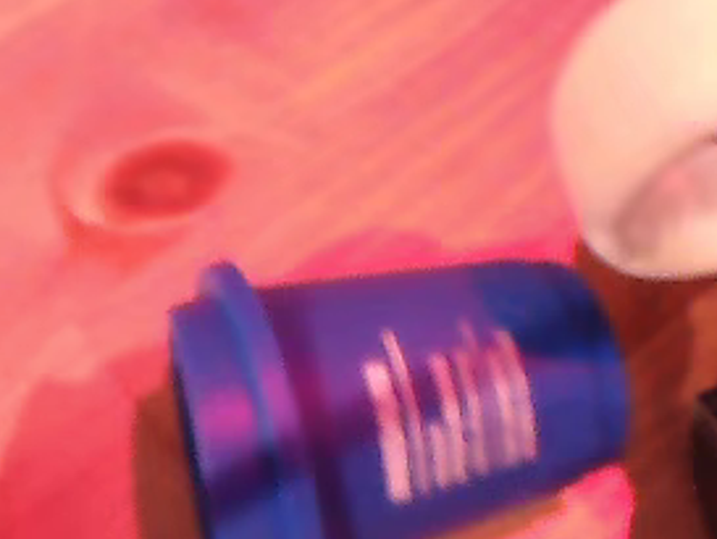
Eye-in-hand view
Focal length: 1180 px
### How far away does pixel [426, 322] sit from the point where this was shot? Reply in plain English.
120 mm or so.

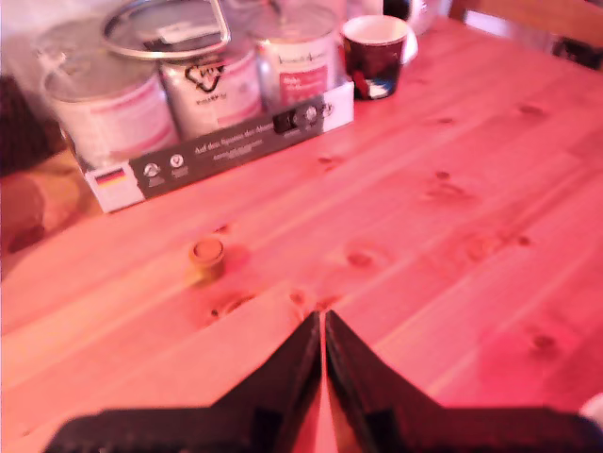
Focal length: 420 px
### How far away does pixel [299, 191] sit from the point where this was shot? Reply in plain English.
449 mm or so.

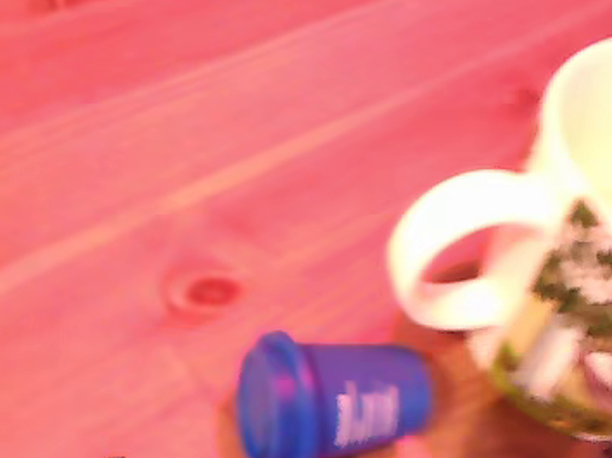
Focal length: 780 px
### How far away does pixel [26, 453] sit from the point where this was shot? Reply in plain English.
189 mm or so.

